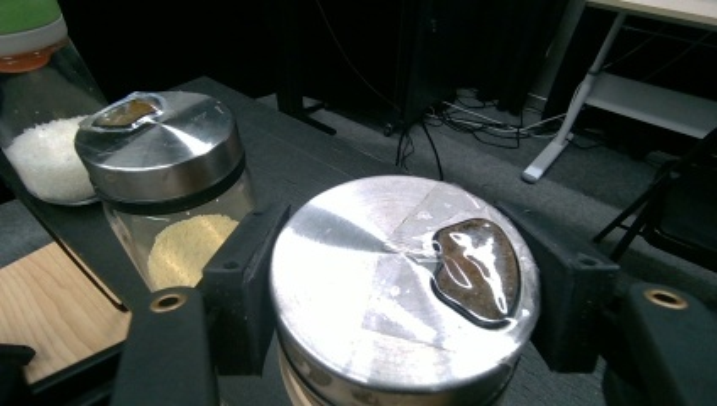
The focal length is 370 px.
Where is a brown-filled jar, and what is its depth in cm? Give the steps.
Pixel: (406, 286)
Opposite edges: (271, 290), (540, 290)
Size in the image = 540 - 271 = 269 px
Real size ≈ 5.2 cm
Distance from the camera = focal length × real size / size in the image = 370 × 5.2 / 269 = 7.2 cm
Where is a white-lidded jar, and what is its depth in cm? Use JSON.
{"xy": [43, 127], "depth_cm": 20.3}
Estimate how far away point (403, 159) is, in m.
1.69
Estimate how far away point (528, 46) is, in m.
1.72
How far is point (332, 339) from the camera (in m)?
0.06
